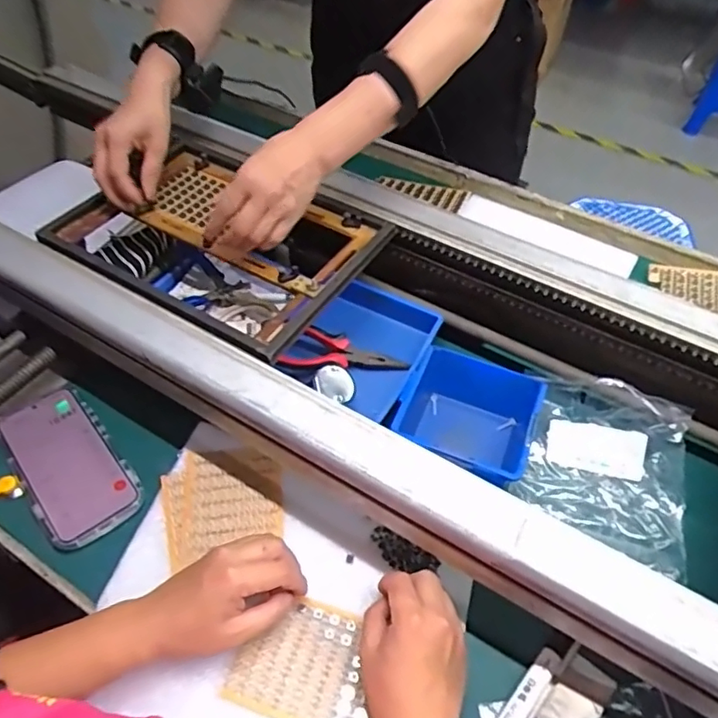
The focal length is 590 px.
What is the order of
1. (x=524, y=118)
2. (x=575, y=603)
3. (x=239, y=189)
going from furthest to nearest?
(x=524, y=118) → (x=239, y=189) → (x=575, y=603)

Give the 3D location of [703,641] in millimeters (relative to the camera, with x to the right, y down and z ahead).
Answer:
(212, 174, 361)

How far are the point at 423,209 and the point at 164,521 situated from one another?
1.377ft

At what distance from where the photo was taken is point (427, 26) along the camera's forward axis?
0.556 metres

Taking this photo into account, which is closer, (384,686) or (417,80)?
(384,686)

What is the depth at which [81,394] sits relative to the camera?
2.023 ft

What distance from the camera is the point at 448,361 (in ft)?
2.004

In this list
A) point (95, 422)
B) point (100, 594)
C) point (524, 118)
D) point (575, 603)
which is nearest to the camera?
point (575, 603)

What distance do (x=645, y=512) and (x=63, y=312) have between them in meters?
0.572

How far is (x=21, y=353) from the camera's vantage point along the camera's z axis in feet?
2.155

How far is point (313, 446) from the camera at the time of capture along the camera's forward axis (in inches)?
17.59

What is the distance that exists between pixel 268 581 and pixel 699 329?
1.453 ft

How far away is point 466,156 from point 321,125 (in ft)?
1.395

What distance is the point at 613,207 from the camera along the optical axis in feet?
4.109

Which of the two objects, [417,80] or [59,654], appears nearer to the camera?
[59,654]

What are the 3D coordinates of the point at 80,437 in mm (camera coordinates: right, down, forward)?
(-275, 77, 577)

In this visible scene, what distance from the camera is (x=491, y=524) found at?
0.407m

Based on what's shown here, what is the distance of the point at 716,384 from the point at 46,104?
98.2 cm

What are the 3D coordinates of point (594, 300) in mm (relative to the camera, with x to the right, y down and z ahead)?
(226, -56, 563)

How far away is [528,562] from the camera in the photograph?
391mm

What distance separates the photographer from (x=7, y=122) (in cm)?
102.6

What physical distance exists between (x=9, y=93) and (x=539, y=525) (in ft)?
3.375

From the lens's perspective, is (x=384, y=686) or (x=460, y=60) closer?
(x=384, y=686)
